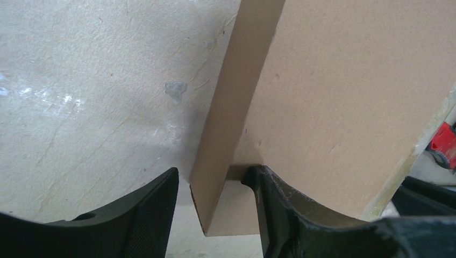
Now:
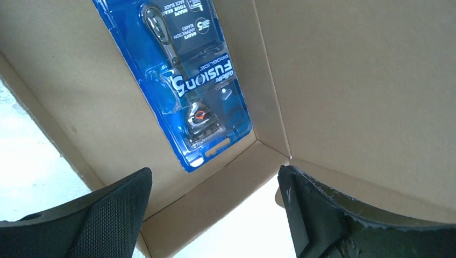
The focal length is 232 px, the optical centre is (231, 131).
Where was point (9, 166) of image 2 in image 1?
out of view
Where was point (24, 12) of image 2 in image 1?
out of view
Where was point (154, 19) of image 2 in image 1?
out of view
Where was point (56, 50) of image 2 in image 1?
out of view
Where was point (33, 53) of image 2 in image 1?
out of view
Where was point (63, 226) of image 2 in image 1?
on the gripper
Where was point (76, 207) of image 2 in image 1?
on the gripper
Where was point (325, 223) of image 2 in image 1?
on the gripper
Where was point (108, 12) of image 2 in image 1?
out of view
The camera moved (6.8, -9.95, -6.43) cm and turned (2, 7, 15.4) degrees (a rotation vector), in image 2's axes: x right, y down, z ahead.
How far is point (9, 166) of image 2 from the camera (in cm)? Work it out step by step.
Match in image 1: out of view, so can't triangulate
Depth ≈ 18.2 cm
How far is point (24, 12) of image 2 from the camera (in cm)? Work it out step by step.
Match in image 1: out of view, so can't triangulate
Depth ≈ 16.5 cm
